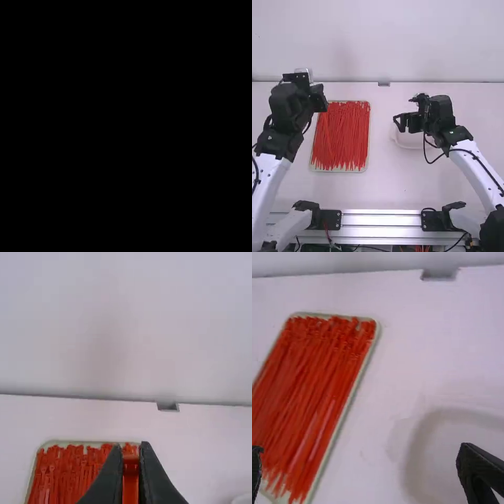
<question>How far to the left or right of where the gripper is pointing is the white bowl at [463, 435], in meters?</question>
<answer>right by 0.139 m</answer>
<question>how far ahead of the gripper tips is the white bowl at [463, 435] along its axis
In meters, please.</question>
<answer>0.144 m</answer>
